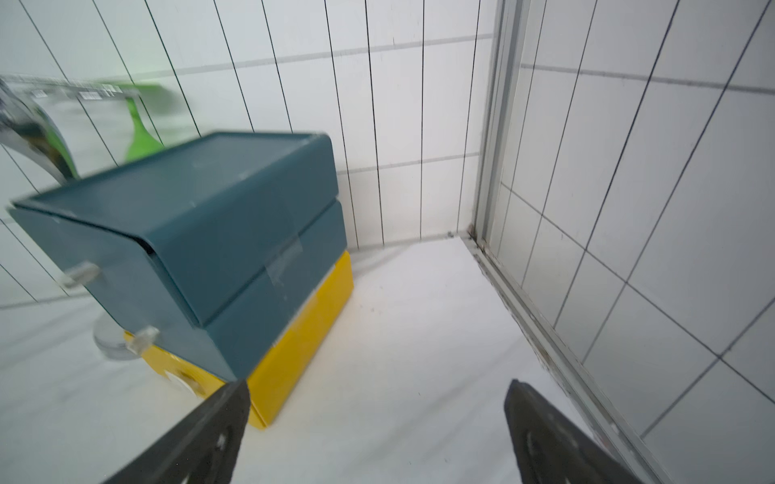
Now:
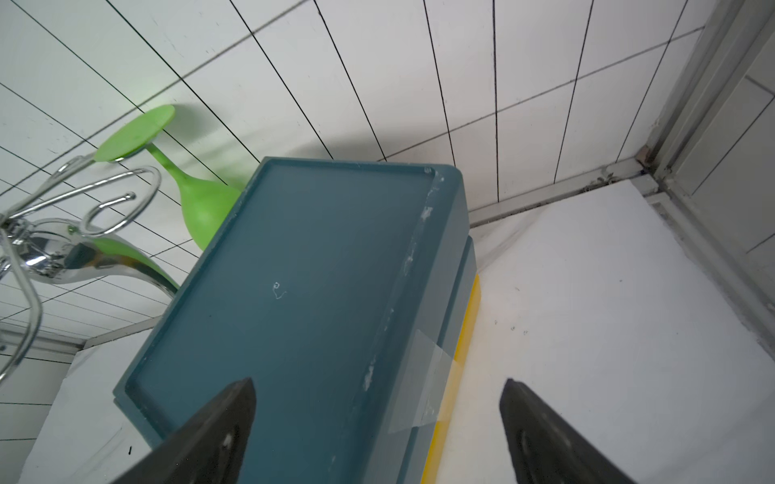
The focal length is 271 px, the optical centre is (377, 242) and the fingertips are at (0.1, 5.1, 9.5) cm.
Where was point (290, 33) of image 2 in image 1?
[258, 77]
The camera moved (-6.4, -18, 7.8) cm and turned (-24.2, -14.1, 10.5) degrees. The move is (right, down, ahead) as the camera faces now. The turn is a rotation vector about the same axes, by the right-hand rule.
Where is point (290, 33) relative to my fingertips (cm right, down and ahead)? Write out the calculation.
Match in image 1: (258, 77)
Lens distortion: small, but non-square pixels can throw off triangulation
Estimated depth ≈ 22.6 cm
Right of the camera ≈ -7.3 cm
Down from the camera ≈ -16.2 cm
Offset = (right, down, depth) − fingertips = (-7.3, -16.2, 22.6) − (0.1, 5.1, 9.5) = (-7.4, -21.3, 13.1) cm
Is that point where the fingertips would close? no
